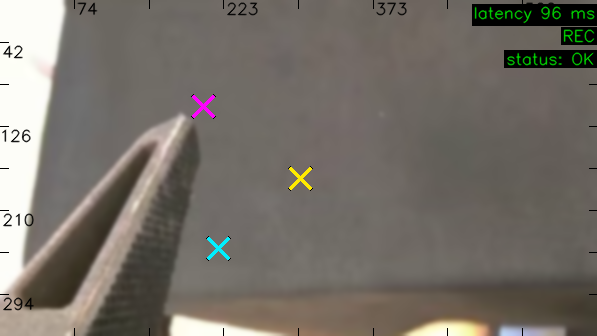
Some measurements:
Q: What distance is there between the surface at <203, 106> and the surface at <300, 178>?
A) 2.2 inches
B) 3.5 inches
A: B
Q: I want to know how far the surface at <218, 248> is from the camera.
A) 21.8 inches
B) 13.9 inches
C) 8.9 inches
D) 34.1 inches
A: B
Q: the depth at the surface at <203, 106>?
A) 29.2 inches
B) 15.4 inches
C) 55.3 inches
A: B
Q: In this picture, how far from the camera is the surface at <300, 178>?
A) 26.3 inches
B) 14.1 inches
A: B
